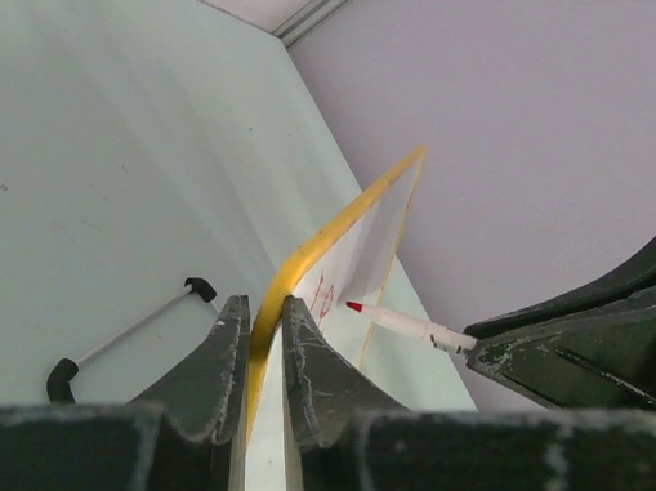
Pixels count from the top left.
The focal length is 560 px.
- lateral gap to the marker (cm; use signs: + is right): 7.6
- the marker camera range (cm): 23.8
